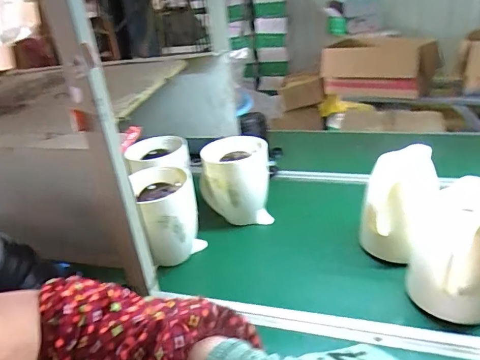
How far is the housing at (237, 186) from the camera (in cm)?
100.0
